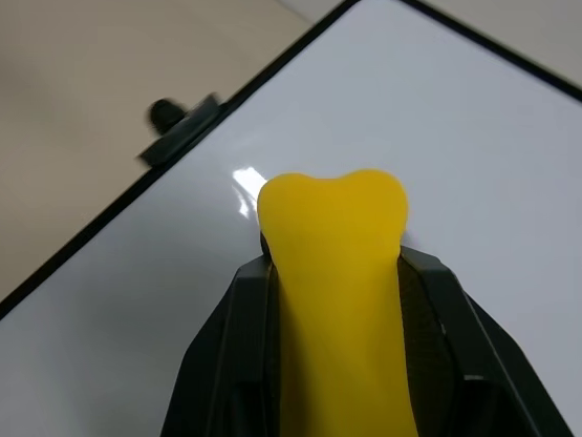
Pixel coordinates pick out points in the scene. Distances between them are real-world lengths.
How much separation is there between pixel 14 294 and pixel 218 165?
0.237 feet

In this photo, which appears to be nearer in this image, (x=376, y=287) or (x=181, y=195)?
(x=376, y=287)

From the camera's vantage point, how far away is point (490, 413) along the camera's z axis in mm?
62

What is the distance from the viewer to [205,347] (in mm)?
68

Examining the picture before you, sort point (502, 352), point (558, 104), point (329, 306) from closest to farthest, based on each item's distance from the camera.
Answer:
point (502, 352)
point (329, 306)
point (558, 104)

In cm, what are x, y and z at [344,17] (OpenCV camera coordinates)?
(1.9, -7.0, 14.4)

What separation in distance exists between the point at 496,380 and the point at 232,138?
0.331ft

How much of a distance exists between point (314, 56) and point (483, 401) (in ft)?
0.380

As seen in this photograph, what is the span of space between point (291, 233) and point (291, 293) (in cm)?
1.4

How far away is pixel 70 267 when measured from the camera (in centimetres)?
12.2

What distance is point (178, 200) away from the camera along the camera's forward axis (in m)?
0.127

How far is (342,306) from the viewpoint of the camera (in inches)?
3.48

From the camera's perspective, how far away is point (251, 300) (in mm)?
76

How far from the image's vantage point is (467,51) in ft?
0.431

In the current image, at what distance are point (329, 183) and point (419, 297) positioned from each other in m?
0.035

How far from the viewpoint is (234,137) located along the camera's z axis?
13.3cm

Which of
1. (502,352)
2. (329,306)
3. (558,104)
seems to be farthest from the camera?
(558,104)

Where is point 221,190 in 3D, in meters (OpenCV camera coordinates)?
(-0.021, -0.008, 0.126)

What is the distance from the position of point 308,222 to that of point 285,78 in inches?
2.54

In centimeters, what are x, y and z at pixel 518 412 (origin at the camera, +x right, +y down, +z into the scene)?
(3.3, 2.8, 5.8)

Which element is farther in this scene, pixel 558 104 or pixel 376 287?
pixel 558 104

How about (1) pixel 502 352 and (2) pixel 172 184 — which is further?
(2) pixel 172 184

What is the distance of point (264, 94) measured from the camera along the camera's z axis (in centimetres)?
13.7
